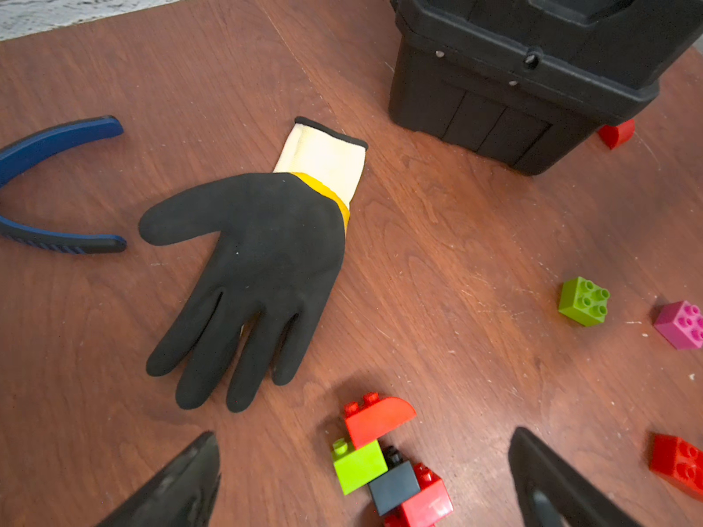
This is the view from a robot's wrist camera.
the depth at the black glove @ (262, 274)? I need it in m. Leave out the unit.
0.238
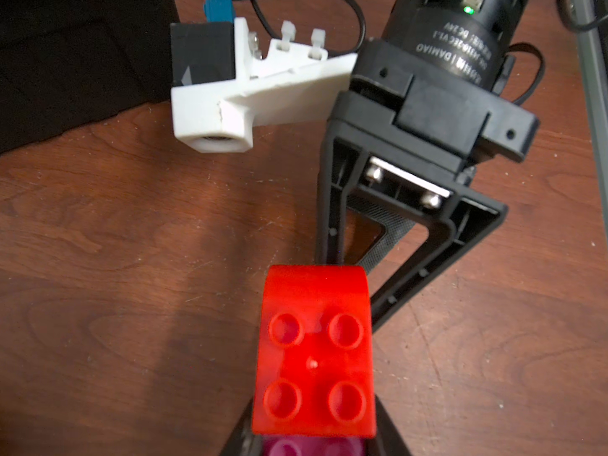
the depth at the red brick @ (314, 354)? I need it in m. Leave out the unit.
0.071
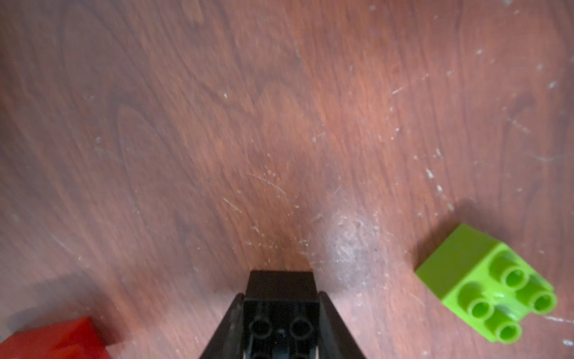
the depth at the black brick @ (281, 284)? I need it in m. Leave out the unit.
0.091
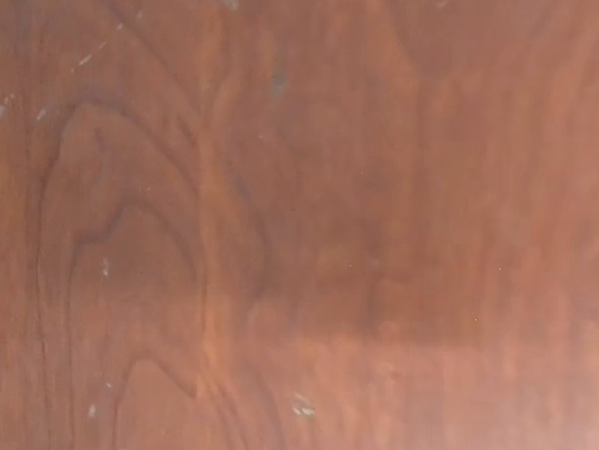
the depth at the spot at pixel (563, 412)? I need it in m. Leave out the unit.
0.145
